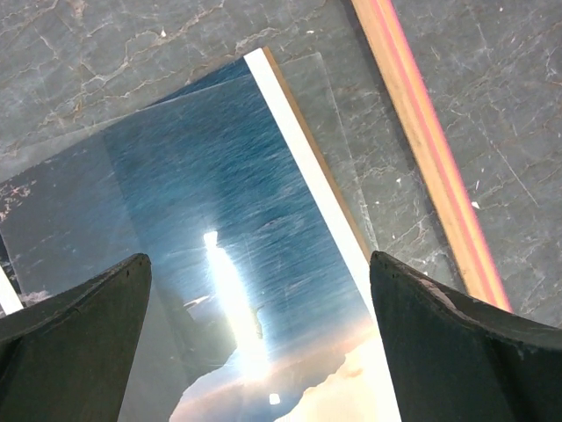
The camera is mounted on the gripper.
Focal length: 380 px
camera to the surface at (174, 310) distance pls
(in m)
0.32 meters

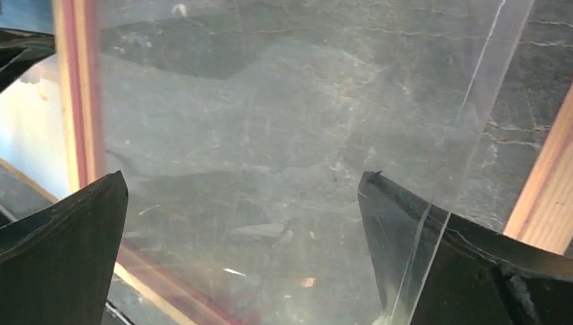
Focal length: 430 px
camera to the surface at (133, 183) distance pls
(in m)
0.35 meters

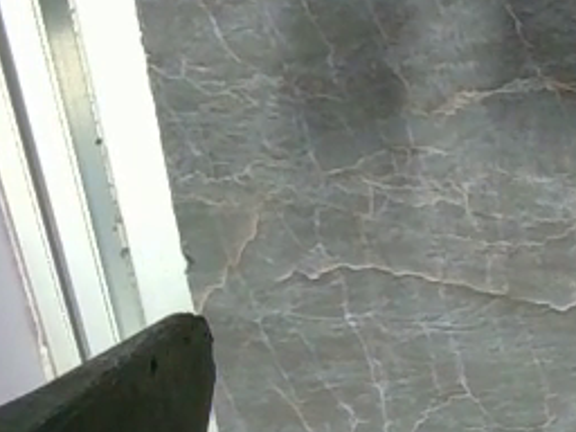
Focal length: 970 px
camera to the surface at (160, 111) distance pls
(in m)
0.19 meters

